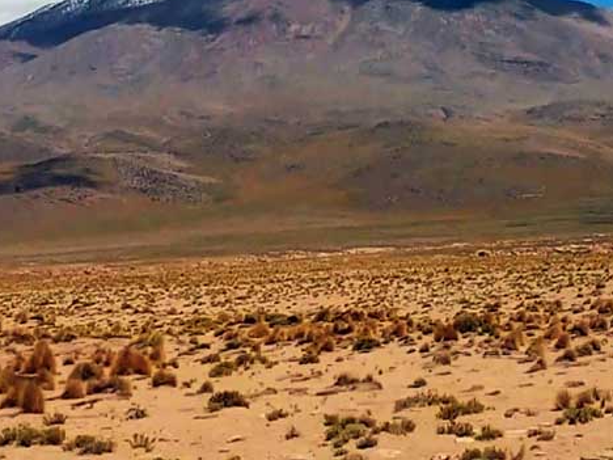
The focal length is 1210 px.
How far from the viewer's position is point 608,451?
13.8 meters

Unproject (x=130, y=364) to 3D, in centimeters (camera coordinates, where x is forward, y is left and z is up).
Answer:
(2292, 331, -254)

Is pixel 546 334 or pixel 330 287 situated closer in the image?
pixel 546 334

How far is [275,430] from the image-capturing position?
653 inches

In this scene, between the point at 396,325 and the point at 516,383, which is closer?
the point at 516,383

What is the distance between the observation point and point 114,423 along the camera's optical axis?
57.9 feet

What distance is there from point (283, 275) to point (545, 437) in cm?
4728

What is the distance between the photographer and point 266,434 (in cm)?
1640

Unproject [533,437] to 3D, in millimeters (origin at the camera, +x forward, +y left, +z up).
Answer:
(14961, -2795, -2545)

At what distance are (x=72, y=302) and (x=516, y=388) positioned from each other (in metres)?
30.7

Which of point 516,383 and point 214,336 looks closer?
point 516,383

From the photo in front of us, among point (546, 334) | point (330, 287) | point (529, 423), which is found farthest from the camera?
point (330, 287)

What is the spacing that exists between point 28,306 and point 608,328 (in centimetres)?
2597

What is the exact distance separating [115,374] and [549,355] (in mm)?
8112

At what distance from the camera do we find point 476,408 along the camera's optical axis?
17.2m

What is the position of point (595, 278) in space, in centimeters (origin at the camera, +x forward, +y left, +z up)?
(4677, -1113, -187)

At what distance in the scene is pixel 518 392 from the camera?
737 inches

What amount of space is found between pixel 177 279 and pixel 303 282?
10.0 m

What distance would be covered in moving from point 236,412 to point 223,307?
22.4m

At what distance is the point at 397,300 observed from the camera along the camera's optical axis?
133 ft

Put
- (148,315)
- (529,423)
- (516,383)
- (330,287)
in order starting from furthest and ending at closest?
(330,287) → (148,315) → (516,383) → (529,423)

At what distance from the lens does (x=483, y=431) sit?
15168mm

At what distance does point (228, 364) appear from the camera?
23.4 meters
